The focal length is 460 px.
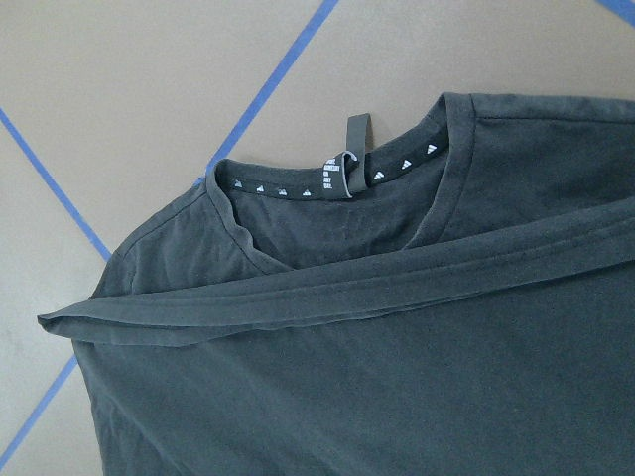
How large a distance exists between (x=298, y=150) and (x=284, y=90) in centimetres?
4.7

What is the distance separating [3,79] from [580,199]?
0.559 meters

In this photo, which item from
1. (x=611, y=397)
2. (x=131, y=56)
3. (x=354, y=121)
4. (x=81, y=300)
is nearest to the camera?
(x=611, y=397)

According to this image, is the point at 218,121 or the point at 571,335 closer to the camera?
the point at 571,335

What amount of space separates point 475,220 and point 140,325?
0.293 m

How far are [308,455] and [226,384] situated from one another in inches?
3.34

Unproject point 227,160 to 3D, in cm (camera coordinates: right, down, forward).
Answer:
(-7.2, -6.1, 36.4)

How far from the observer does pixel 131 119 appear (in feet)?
1.350

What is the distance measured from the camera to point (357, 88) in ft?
1.057

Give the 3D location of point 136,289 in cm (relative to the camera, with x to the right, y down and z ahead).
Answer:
(-16.5, 4.8, 41.4)

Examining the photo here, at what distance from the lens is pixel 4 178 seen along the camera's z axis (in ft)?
1.618

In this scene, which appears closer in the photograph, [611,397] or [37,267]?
[611,397]

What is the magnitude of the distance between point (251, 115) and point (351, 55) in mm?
90

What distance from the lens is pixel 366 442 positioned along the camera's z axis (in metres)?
0.315

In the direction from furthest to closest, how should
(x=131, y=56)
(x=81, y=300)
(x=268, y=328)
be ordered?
1. (x=81, y=300)
2. (x=131, y=56)
3. (x=268, y=328)

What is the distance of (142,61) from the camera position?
0.404 metres

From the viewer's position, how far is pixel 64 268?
45.6 cm

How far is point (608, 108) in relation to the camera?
0.851 ft

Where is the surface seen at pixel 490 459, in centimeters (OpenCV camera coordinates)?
(10.7, 13.9, 28.5)

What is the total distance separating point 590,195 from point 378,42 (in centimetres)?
16.8

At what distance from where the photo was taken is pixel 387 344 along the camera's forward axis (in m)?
0.312

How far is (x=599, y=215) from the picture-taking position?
259 millimetres

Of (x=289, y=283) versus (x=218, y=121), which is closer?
(x=289, y=283)
